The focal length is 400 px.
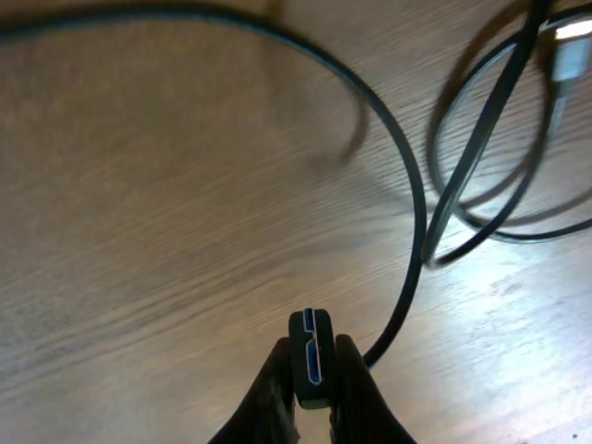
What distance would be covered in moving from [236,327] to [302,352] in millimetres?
184

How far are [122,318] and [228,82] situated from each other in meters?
0.154

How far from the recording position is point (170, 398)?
28.1cm

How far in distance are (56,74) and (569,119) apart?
10.25 inches

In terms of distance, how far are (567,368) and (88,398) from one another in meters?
0.372

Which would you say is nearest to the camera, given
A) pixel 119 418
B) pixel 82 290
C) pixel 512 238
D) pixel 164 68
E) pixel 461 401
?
pixel 164 68

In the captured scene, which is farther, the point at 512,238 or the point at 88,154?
the point at 512,238

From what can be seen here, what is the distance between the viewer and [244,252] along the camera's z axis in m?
0.231

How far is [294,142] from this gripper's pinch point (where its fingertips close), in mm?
132

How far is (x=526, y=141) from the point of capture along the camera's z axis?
22.0 cm

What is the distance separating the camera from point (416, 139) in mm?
211

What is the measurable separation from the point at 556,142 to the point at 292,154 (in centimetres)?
15.2

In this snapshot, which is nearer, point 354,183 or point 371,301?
point 354,183

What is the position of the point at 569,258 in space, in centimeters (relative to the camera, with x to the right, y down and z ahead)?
(18.7, 2.5, 26.7)

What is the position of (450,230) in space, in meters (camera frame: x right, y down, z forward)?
(0.095, 0.005, 0.243)

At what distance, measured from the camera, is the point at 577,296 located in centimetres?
28.7

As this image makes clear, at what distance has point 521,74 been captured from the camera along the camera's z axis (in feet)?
0.661

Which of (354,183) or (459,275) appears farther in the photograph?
(459,275)

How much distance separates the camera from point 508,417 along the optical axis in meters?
0.351

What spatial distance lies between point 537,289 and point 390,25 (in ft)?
0.691

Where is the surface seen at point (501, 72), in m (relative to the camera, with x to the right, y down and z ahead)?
(0.105, -0.076, 0.200)

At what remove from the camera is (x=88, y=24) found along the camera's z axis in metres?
0.168

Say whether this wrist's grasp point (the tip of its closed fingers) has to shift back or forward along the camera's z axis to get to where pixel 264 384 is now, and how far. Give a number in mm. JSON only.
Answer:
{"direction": "back", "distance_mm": 24}

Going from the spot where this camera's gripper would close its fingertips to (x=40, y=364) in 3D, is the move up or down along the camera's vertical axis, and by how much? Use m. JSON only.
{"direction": "down", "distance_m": 0.054}

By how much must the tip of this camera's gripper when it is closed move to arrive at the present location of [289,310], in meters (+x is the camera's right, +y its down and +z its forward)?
(-0.006, 0.022, 0.161)

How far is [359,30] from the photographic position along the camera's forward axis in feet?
0.599

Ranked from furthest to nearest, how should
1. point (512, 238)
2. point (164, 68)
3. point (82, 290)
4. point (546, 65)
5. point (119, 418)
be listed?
point (119, 418)
point (512, 238)
point (82, 290)
point (546, 65)
point (164, 68)
